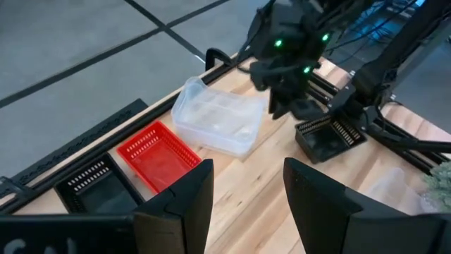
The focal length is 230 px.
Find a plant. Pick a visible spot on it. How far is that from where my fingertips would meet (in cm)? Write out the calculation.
Where the fingertips would meet: at (248, 169), depth: about 11.0 cm
Plant: at (437, 180), depth: about 48.7 cm
Forward = object depth - fingertip depth = 48.7 - 11.0 = 37.7 cm
Right of the fingertips: about 44.3 cm
Down from the fingertips: about 9.2 cm
Straight-line distance = sqrt(forward^2 + right^2 + down^2) = sqrt(37.7^2 + 44.3^2 + 9.2^2) = 58.9 cm
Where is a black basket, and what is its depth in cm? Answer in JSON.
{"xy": [96, 190], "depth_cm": 49.3}
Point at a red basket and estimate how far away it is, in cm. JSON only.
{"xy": [156, 154], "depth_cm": 54.9}
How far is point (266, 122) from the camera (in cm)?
63.9
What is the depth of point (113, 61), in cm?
188.7
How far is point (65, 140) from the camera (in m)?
1.474
